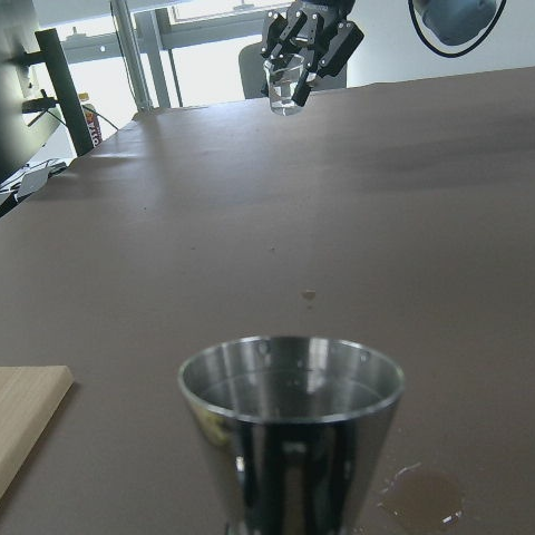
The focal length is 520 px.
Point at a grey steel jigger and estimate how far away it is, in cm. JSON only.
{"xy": [294, 476], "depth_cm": 10.3}
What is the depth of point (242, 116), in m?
1.128
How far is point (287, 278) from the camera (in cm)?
51.2
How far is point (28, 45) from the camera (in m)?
1.036
